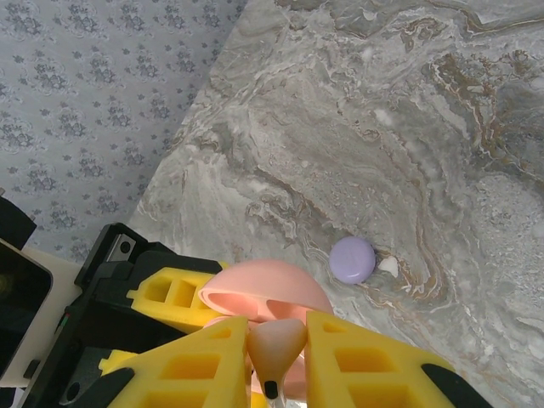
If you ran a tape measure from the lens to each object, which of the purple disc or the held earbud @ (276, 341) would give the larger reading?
The purple disc
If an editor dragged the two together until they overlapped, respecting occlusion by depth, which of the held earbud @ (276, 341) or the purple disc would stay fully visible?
The held earbud
